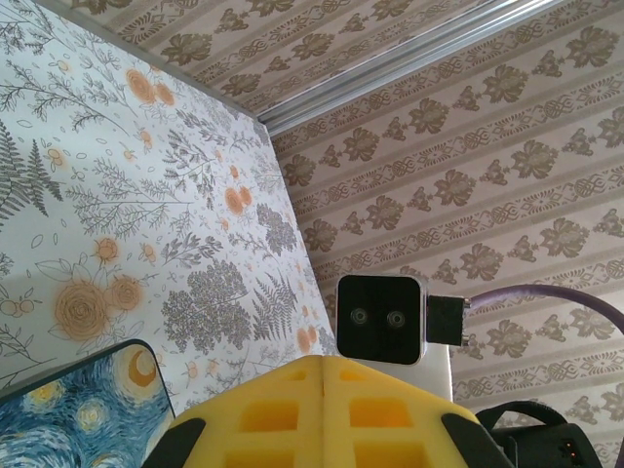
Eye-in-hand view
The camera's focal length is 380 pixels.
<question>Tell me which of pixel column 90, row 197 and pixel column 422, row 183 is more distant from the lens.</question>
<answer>pixel column 422, row 183</answer>
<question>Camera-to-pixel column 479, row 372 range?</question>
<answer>67.5 centimetres</answer>
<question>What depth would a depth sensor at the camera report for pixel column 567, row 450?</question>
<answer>19.8 centimetres</answer>
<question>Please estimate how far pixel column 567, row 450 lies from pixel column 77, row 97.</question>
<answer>44.0 centimetres</answer>
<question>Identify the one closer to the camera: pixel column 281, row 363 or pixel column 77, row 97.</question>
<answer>pixel column 77, row 97</answer>
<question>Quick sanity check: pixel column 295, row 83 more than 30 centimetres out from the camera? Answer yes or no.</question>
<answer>yes</answer>
